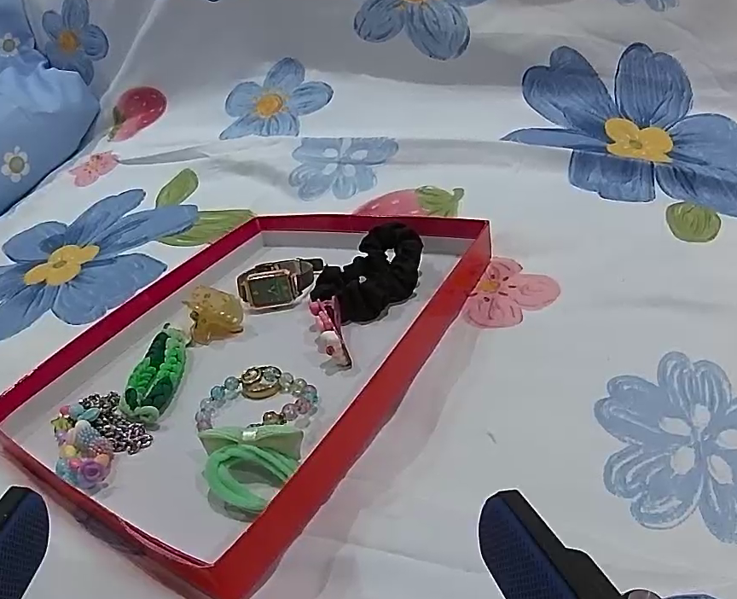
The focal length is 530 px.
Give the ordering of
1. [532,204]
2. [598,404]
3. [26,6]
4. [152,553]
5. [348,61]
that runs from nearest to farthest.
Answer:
[152,553] < [598,404] < [532,204] < [348,61] < [26,6]

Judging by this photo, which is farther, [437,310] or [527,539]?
[437,310]

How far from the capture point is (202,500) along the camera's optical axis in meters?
0.212

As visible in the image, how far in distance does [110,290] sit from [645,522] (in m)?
0.413

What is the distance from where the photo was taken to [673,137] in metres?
0.469

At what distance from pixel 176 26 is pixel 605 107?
0.560 meters

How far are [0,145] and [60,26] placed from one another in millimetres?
262

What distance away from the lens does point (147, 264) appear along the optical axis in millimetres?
433

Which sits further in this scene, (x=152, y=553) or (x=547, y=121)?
(x=547, y=121)

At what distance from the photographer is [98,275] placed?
429 mm

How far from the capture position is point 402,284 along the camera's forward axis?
0.334 metres

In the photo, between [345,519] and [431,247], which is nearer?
[345,519]

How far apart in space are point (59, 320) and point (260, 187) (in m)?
0.253

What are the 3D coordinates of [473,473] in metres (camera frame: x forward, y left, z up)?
(0.212, -0.047, -0.072)

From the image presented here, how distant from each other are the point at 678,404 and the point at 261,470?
20.5 cm

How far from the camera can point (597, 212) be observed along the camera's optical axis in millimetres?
389

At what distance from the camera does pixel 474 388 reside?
25.8 cm

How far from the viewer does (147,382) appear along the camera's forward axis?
11.59 inches

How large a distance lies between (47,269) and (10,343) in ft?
0.466

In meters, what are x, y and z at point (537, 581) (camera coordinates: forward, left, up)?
(0.085, -0.034, -0.051)

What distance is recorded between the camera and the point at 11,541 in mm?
75

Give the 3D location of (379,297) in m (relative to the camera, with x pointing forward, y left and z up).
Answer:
(0.320, -0.007, 0.001)

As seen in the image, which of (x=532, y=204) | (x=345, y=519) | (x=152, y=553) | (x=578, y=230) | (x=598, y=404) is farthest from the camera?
(x=532, y=204)
